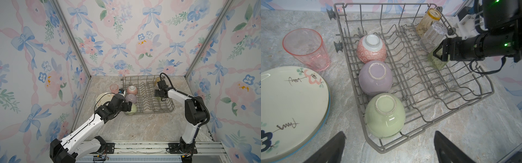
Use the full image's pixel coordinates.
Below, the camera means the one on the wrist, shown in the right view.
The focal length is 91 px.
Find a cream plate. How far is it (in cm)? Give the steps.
Location: (289, 101)
Opposite edges: (295, 66), (295, 152)
Apparent span = 152 − 66 = 86 px
Actual span ≈ 20.0 cm
Depth = focal length × actual span ÷ apparent span = 91 × 20.0 ÷ 86 = 21.2 cm
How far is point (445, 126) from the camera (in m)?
0.328
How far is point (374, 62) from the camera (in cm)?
27.5
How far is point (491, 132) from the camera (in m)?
0.360
